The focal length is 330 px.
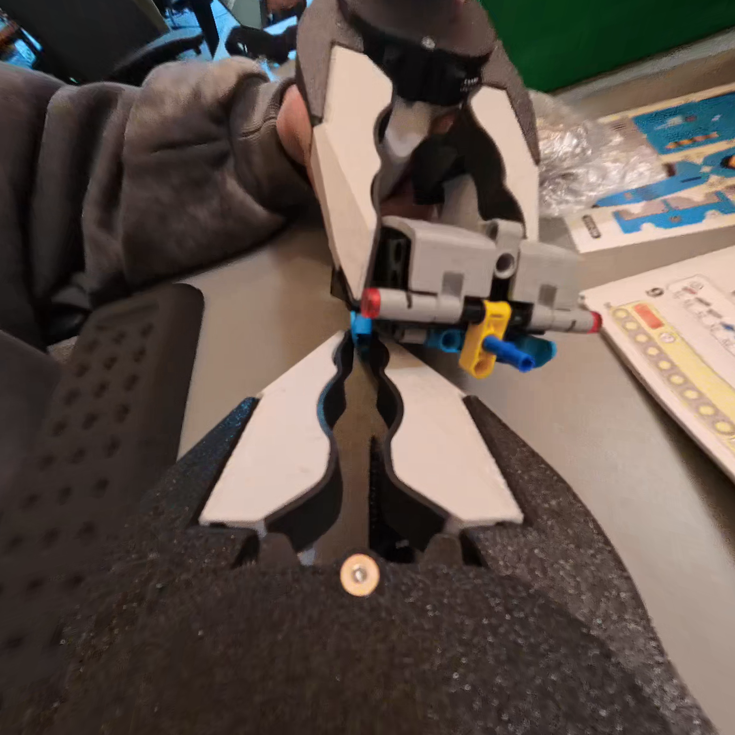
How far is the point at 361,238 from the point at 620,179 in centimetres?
17.9

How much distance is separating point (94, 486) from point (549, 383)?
0.247 m

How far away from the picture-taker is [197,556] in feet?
0.189

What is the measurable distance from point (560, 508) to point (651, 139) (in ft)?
0.966

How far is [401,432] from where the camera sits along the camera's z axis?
8.3cm

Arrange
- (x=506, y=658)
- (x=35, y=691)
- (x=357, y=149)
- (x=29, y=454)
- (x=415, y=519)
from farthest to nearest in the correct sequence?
(x=29, y=454) > (x=35, y=691) > (x=357, y=149) > (x=415, y=519) > (x=506, y=658)

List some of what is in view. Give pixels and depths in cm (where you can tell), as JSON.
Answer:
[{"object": "plastic bag", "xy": [586, 162], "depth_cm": 19.1}, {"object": "blue pin", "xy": [507, 352], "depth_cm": 10.1}, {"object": "thin blue beam", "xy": [360, 326], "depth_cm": 12.7}, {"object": "assembly", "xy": [451, 255], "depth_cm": 9.3}, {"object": "sticker sheet", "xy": [669, 179]}, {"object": "green bin", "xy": [606, 28], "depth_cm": 24.8}]

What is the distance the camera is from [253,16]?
640 millimetres

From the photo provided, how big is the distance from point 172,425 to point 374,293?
0.175 metres

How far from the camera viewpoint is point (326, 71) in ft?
0.391

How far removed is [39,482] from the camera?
0.613 ft

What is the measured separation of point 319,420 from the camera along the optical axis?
86 mm

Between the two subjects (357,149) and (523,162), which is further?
(523,162)

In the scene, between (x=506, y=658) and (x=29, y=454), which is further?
(x=29, y=454)

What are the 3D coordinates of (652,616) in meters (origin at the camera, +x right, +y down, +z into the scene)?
(0.102, 0.089, 0.118)

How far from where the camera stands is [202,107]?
232mm

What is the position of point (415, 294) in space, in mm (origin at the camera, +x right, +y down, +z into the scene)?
(14, -21, 94)

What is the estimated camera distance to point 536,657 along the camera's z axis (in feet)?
0.143
